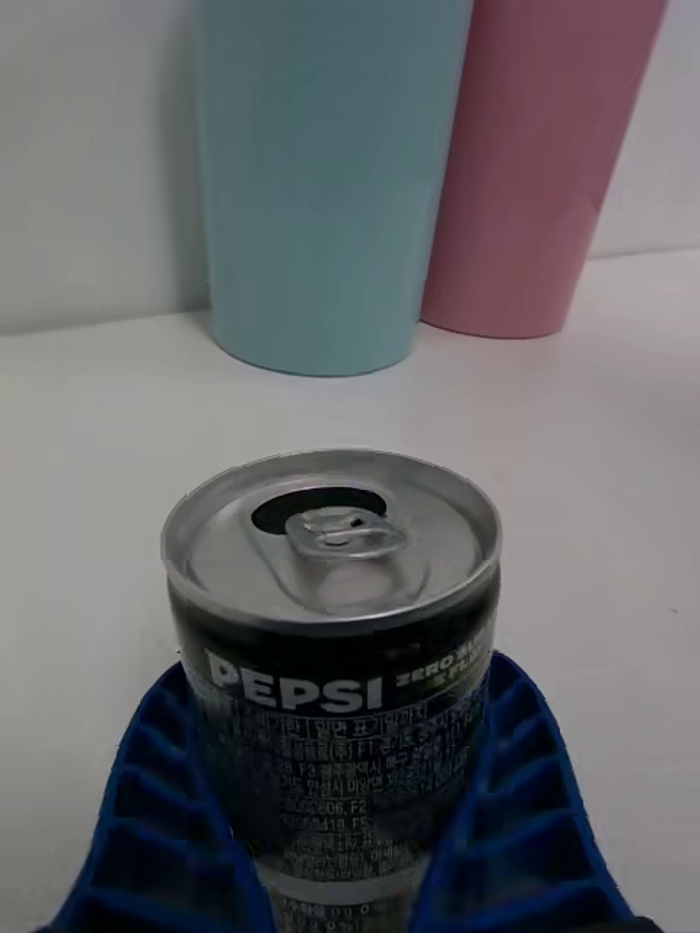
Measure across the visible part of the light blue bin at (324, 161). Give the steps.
Physical size ≈ 14.1 cm
Opposite edges: (204, 188), (441, 188)
Size in pixels = 441 - 204 = 237 px
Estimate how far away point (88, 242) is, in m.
0.40
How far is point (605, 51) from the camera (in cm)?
34.6
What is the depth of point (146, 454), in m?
0.29
